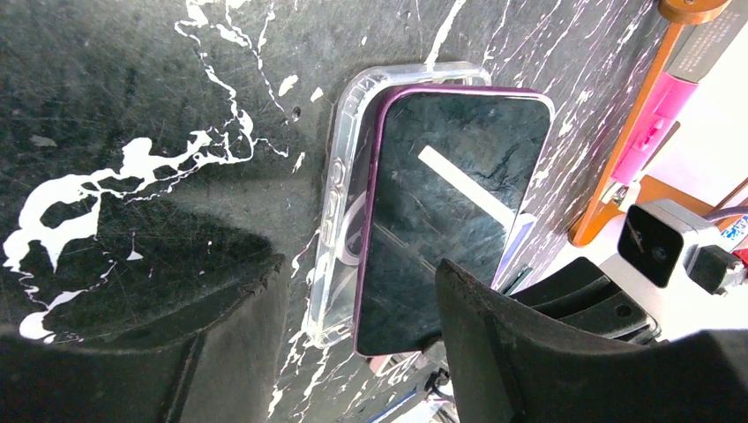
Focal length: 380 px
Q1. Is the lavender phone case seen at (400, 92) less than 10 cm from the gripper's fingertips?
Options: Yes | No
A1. Yes

